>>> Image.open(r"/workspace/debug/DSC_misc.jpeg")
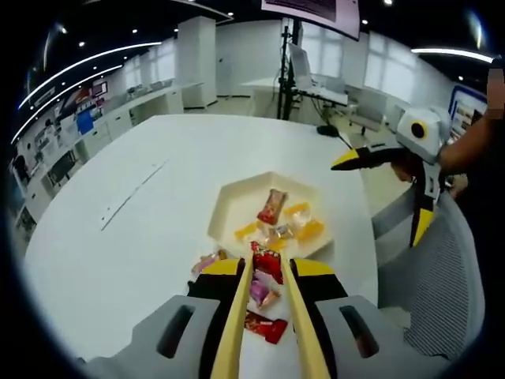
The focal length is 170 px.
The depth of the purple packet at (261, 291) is 193 millimetres.
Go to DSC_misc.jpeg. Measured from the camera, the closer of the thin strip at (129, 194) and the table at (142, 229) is the table.
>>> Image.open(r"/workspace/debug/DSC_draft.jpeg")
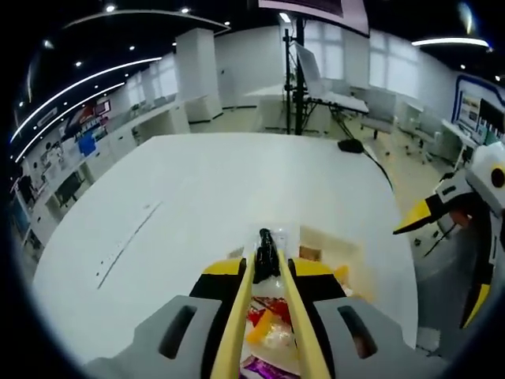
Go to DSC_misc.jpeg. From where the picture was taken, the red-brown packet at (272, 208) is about 306 millimetres away.
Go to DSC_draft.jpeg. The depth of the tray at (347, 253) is 217 millimetres.
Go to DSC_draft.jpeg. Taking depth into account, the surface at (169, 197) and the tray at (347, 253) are 418 millimetres apart.
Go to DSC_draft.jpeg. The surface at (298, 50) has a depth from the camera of 502 millimetres.
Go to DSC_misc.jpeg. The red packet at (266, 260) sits 124 millimetres from the camera.
